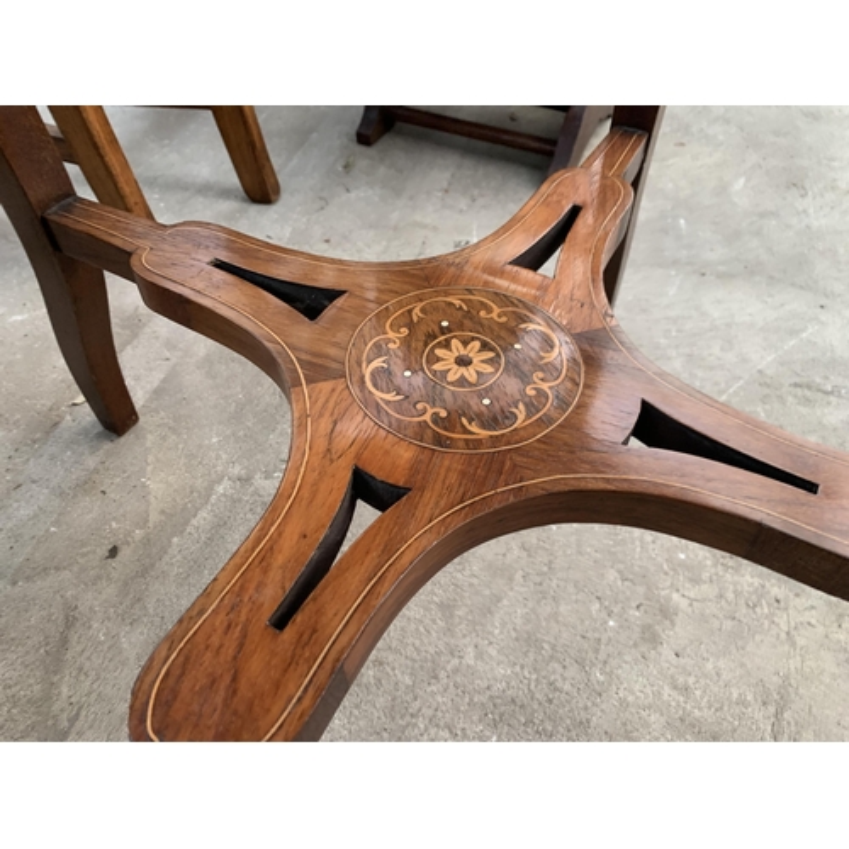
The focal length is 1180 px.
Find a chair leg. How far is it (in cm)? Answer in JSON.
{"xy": [101, 157], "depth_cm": 98.6}
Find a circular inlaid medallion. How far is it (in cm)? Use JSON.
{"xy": [464, 369], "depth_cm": 64.5}
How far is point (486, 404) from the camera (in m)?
0.628
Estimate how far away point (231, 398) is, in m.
0.941
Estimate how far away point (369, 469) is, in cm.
59.9
